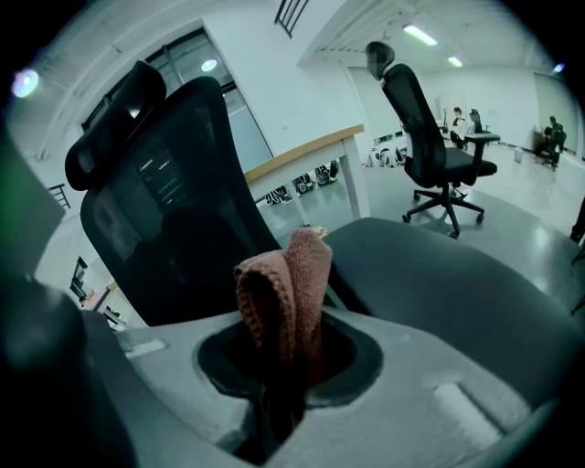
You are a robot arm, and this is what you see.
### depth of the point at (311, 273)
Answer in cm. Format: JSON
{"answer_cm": 9}

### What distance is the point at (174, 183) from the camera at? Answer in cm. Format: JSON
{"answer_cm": 20}

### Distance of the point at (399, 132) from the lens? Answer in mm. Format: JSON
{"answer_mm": 2554}

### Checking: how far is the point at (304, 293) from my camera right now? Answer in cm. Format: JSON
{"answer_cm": 9}

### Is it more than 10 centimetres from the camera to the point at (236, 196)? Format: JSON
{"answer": true}

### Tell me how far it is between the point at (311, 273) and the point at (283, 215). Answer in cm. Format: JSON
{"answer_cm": 194}

